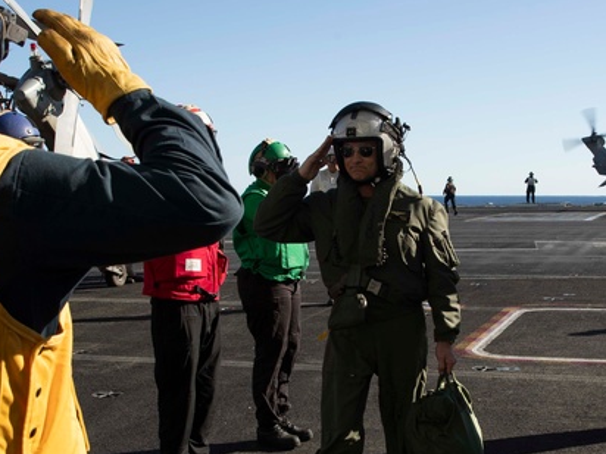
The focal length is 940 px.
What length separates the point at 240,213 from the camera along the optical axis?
195 cm

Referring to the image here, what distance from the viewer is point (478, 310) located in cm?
1309

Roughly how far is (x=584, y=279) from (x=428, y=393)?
40.7 feet

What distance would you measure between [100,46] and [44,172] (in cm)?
42

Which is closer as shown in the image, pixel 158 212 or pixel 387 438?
pixel 158 212

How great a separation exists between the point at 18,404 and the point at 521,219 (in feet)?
131

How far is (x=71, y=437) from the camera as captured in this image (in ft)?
6.29

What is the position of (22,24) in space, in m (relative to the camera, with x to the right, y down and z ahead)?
(-0.65, -0.47, 2.31)

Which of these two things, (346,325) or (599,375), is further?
(599,375)

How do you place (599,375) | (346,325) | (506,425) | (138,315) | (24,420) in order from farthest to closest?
(138,315)
(599,375)
(506,425)
(346,325)
(24,420)

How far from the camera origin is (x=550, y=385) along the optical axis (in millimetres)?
8157

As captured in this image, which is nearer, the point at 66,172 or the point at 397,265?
the point at 66,172

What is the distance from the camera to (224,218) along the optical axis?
185cm

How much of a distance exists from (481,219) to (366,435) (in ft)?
114

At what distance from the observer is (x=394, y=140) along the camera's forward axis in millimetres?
4644

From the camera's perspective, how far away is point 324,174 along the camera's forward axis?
5549 millimetres

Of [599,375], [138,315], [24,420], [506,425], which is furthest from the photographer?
[138,315]

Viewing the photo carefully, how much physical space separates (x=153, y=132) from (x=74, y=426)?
62 centimetres

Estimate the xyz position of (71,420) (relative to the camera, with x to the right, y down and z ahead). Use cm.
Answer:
(-47, 40, 193)

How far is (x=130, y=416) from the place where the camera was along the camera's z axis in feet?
25.4

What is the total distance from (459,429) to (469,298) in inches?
401

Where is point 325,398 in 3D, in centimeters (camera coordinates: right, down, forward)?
(11, 84, 455)

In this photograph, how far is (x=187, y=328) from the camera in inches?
221
